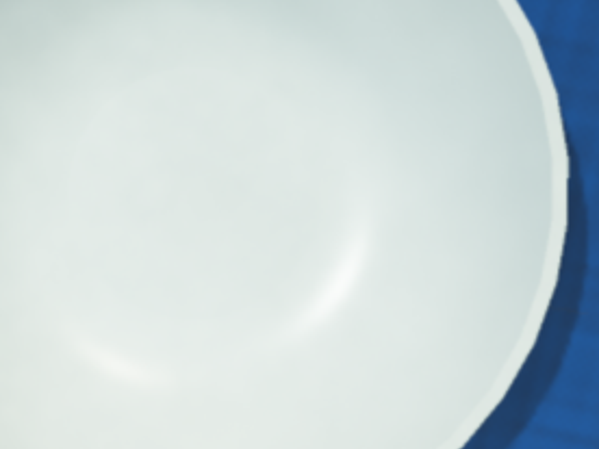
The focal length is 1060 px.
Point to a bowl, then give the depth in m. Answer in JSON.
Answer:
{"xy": [200, 187], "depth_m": 0.251}

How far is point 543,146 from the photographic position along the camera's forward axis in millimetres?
225

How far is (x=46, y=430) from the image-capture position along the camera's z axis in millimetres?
229

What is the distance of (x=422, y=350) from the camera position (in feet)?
0.792

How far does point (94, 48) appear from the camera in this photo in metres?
0.245

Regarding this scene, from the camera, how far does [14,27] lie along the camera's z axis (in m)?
0.232

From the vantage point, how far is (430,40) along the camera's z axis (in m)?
0.239

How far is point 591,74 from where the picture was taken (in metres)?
0.268
